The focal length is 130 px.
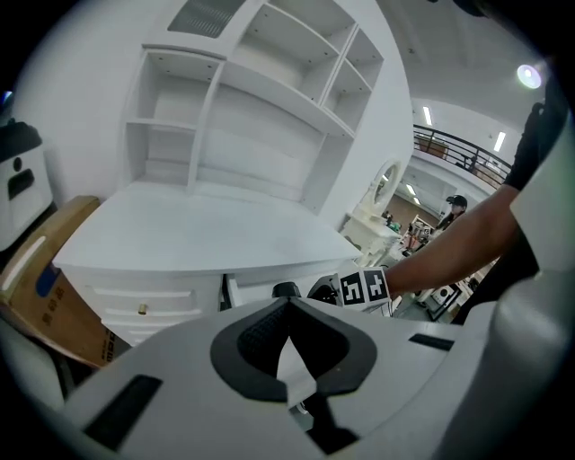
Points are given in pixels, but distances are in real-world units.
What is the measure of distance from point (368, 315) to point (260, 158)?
0.81 metres

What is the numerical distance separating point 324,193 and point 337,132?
0.37 m

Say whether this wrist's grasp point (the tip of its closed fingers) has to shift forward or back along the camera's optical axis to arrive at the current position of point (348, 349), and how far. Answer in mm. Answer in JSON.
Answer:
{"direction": "back", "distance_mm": 67}

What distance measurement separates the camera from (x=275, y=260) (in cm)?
34.5

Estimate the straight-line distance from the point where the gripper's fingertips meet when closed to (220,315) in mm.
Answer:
63

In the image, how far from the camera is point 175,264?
214 millimetres

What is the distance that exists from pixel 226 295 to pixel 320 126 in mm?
904

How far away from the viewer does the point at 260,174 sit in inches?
29.82

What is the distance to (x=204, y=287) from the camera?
10.39 inches

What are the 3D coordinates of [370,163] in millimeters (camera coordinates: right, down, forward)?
(821, -663, 1130)

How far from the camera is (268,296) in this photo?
393 millimetres

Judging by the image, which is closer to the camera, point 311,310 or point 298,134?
point 311,310

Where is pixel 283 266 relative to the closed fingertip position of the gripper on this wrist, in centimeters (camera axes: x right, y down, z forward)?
(-1.7, 4.1, 23.8)

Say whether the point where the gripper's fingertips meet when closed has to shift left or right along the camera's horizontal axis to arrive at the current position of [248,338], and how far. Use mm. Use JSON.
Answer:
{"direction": "left", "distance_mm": 27}

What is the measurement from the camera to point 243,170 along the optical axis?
0.70 meters

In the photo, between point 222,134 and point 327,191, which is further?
point 327,191

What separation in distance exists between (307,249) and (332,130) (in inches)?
26.99

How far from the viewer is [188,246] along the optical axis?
0.864 feet

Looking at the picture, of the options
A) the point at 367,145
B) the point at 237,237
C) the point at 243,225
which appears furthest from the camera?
the point at 367,145

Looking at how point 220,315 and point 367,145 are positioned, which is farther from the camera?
point 367,145

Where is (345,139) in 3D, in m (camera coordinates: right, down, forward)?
(0.339, -0.527, 0.665)

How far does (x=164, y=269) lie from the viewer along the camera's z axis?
194mm

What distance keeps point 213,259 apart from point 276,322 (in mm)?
238

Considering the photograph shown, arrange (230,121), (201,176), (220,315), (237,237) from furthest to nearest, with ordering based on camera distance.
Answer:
(201,176), (230,121), (237,237), (220,315)

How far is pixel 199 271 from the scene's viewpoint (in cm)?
23.1

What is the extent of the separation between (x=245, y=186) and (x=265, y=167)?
160 mm

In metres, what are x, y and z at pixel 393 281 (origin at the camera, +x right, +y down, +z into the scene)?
(0.230, 0.111, 0.240)
